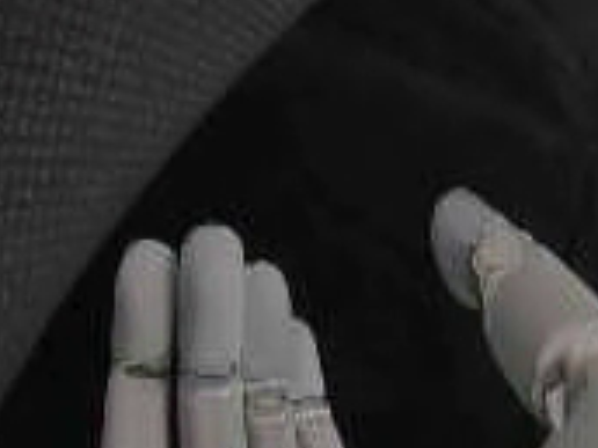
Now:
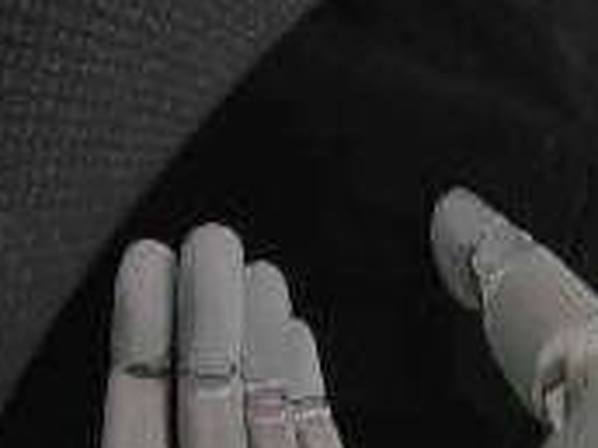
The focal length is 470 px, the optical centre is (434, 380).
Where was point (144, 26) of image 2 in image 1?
[127, 36]
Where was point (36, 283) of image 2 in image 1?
[21, 299]
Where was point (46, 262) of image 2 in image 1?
[31, 277]
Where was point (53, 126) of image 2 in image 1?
[35, 141]
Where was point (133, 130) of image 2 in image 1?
[119, 142]
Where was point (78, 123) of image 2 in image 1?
[61, 136]
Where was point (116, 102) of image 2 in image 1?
[100, 114]
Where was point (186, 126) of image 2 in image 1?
[173, 137]
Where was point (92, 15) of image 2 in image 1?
[73, 27]
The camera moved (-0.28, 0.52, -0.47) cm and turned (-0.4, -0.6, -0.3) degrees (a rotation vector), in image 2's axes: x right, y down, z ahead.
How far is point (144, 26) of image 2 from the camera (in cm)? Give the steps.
In image 1: (127, 36)
Lens distortion: too large to triangulate
Depth by eye ≈ 18.6 cm
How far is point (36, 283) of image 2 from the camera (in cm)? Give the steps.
In image 1: (21, 299)
Lens distortion: too large to triangulate
Depth by eye ≈ 19.4 cm
